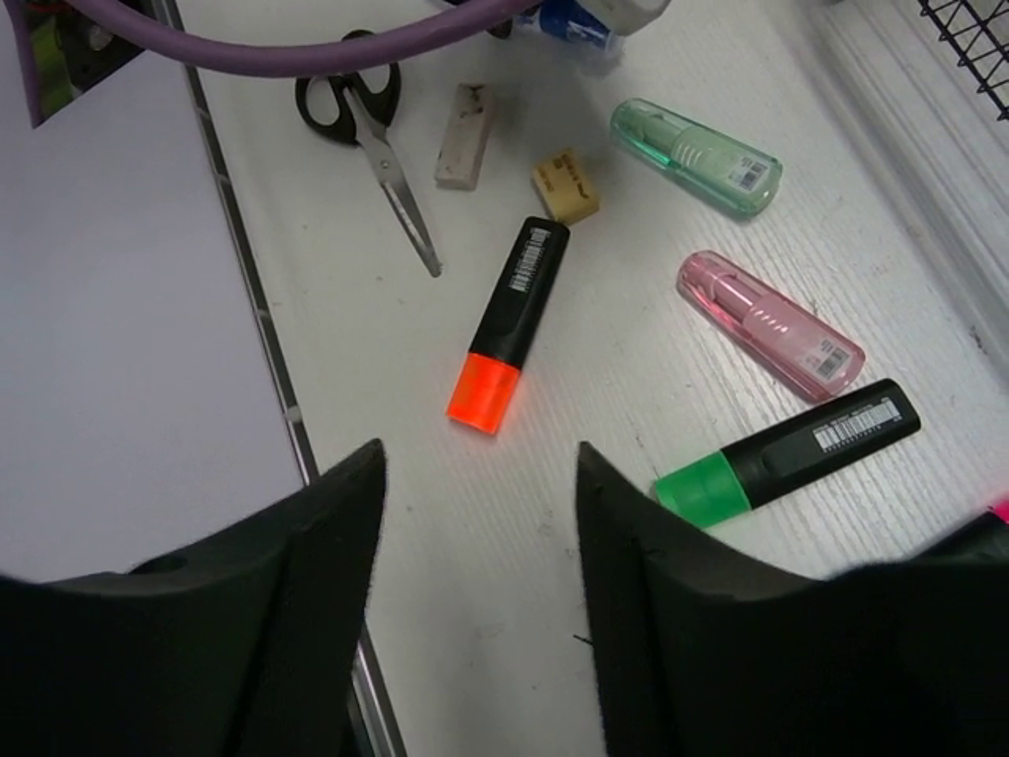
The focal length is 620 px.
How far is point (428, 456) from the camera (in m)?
0.304
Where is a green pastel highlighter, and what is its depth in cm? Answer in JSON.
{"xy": [697, 153], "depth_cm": 27.8}
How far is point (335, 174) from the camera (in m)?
0.349
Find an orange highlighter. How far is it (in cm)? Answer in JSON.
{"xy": [508, 324], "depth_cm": 28.9}
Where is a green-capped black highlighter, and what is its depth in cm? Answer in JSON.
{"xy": [789, 450], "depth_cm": 24.5}
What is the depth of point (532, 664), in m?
0.273
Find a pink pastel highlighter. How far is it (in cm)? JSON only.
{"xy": [771, 324], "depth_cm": 25.6}
